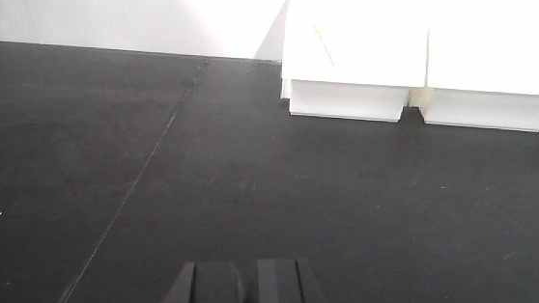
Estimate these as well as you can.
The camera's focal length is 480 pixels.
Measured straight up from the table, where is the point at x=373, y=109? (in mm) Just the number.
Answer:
15
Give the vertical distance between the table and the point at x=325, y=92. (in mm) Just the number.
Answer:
33
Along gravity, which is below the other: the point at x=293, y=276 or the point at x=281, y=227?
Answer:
point at x=281, y=227
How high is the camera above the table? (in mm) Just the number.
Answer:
237
